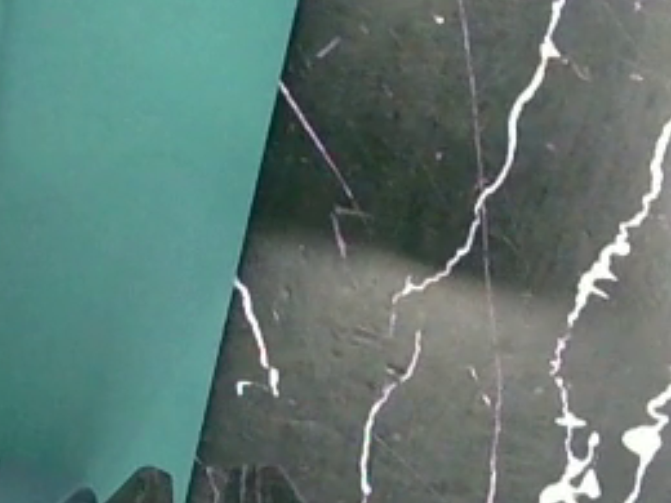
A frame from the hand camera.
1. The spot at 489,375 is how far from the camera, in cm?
21.6 cm.
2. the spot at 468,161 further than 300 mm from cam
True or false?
False.
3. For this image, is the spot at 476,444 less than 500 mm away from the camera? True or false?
True.
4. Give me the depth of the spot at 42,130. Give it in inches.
4.1 in.
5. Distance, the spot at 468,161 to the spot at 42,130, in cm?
11.2 cm.
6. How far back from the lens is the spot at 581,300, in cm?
20.6 cm.
